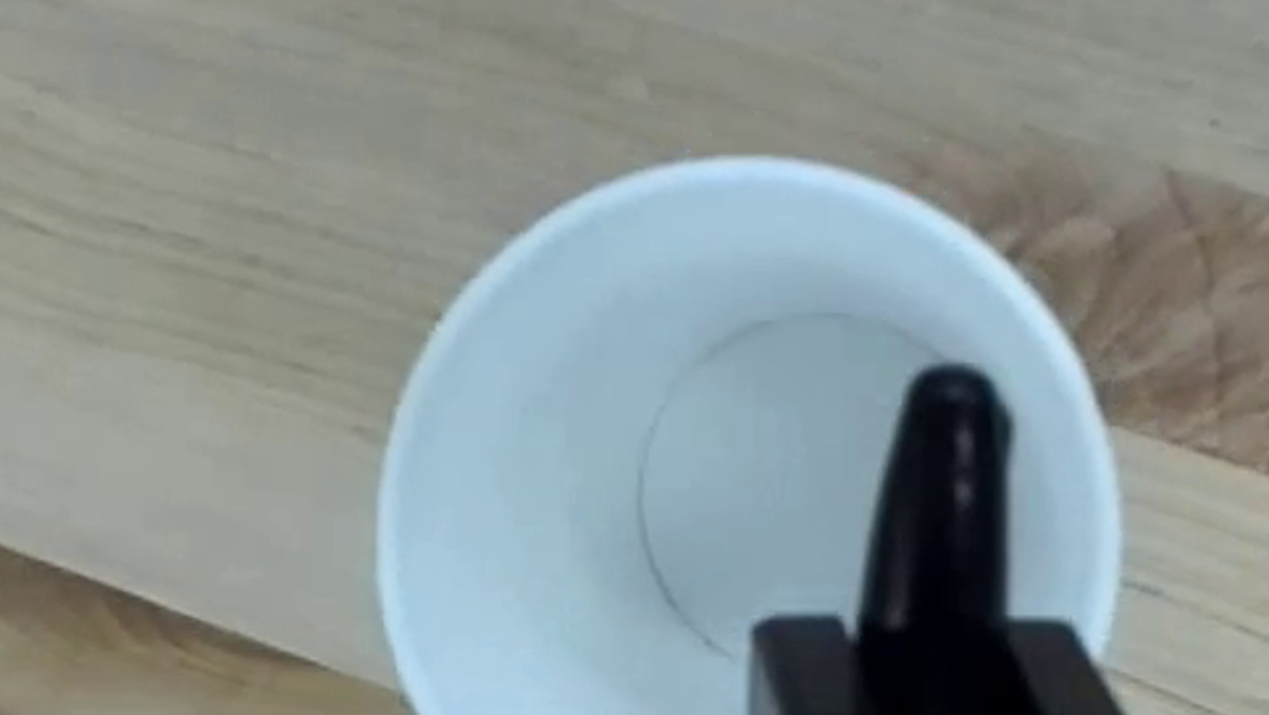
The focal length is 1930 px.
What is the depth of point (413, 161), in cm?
34.2
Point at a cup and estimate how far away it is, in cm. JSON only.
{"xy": [744, 398], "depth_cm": 32.3}
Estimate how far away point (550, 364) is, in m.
0.256
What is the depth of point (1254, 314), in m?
0.312
